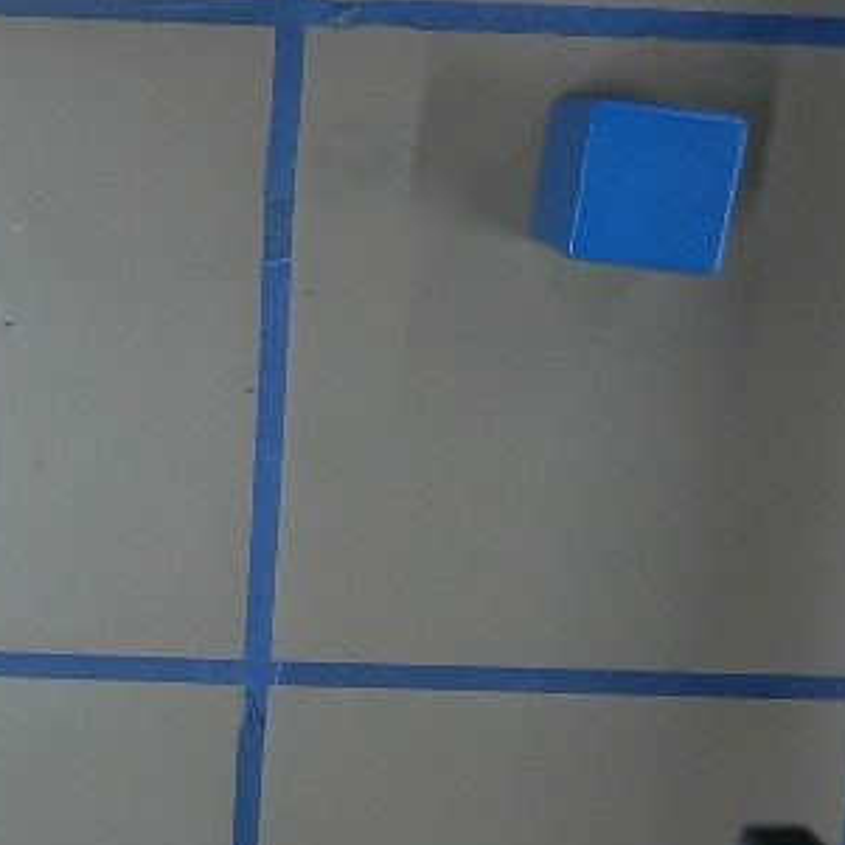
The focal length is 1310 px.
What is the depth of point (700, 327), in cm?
46.6
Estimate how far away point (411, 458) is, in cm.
47.5
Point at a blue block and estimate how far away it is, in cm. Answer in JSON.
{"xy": [638, 175], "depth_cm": 40.3}
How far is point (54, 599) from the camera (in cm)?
48.6
